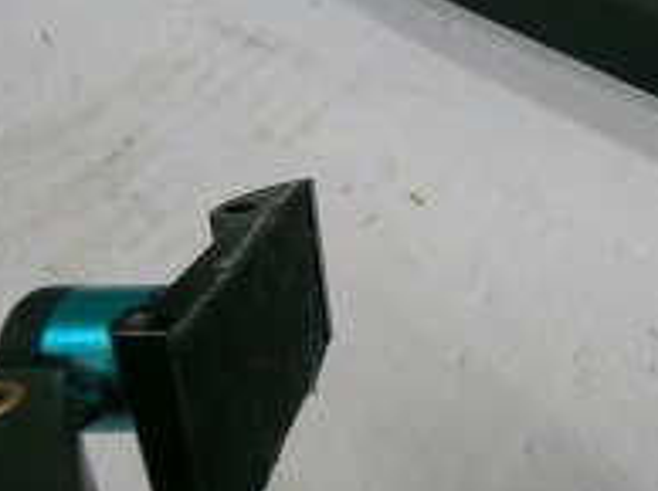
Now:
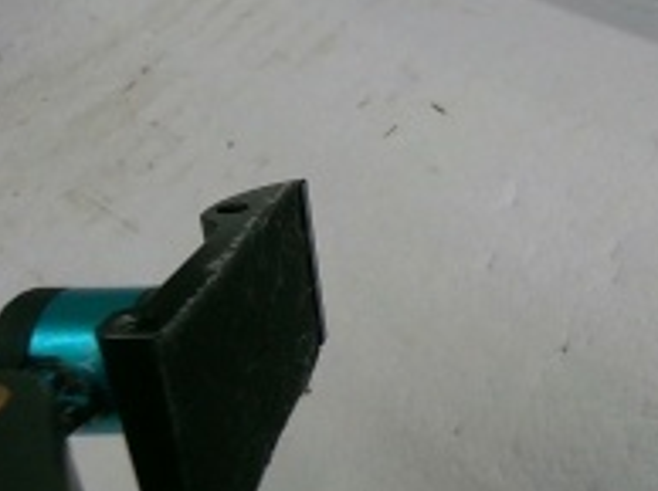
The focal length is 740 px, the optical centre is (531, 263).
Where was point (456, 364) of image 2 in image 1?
[428, 460]
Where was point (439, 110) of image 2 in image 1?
[417, 200]
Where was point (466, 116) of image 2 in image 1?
[442, 209]
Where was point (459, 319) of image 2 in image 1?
[432, 416]
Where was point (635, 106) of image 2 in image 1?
[602, 207]
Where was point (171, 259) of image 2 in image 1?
hidden
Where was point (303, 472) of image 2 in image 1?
out of view
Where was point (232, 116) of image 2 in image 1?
[215, 195]
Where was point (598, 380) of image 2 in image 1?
[559, 482]
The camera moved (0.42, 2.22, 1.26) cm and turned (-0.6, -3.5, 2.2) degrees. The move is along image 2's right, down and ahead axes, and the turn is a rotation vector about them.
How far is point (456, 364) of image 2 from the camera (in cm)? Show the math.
In image 1: (428, 460)
Lens distortion: small
Without the rotation = (428, 460) rotated by (0.6, 3.5, -2.2) degrees = (481, 453)
Shift in y = 453 - 364 = 89 px
Pixels from centre = 453 - 263 = 190 px
Depth = (focal length * move down - pixels from centre * move ahead) / shift = (740 * 2.22 - 190 * 1.26) / 89 = (1642.8 - 239.4) / 89 = 1403.4 / 89 = 15.8 cm
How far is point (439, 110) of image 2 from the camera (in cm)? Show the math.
In image 1: (417, 200)
Lens distortion: small
Without the rotation = (417, 200) rotated by (0.6, 3.5, -2.2) degrees = (460, 196)
Shift in y = 196 - 110 = 86 px
Pixels from centre = 196 - 263 = -67 px
Depth = (focal length * move down - pixels from centre * move ahead) / shift = (740 * 2.22 - (-67) * 1.26) / 86 = (1642.8 - (-84.42)) / 86 = 1727.22 / 86 = 20.1 cm
